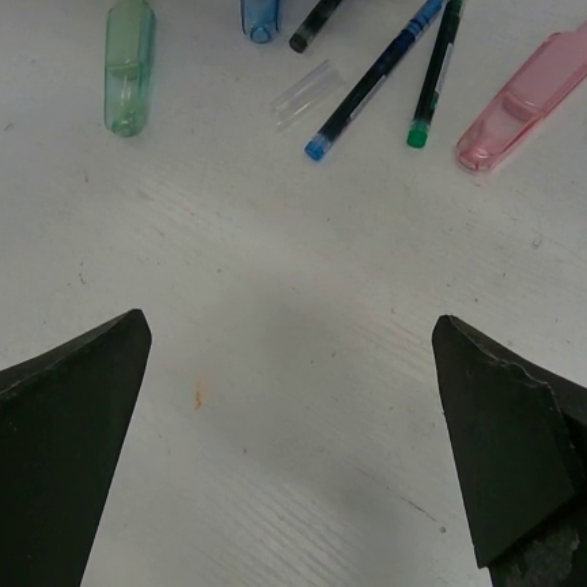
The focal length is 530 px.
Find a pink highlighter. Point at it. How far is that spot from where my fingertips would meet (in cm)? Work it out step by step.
Where the fingertips would meet: pixel (288, 328), depth ≈ 14.9 cm
Pink highlighter: pixel (560, 64), depth ≈ 25.7 cm
Forward = object depth - fingertip depth = 25.7 - 14.9 = 10.8 cm
Right of the fingertips ≈ 12.7 cm
Down from the fingertips ≈ -11.6 cm
Straight-line distance = √(forward² + right² + down²) = √(10.8² + 12.7² + (-11.6)²) = 20.3 cm
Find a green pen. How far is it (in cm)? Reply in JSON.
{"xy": [434, 83], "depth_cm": 26.9}
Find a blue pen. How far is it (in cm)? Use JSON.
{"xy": [358, 98], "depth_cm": 27.5}
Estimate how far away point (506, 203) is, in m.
0.253
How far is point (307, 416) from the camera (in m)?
0.239
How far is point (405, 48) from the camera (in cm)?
27.9
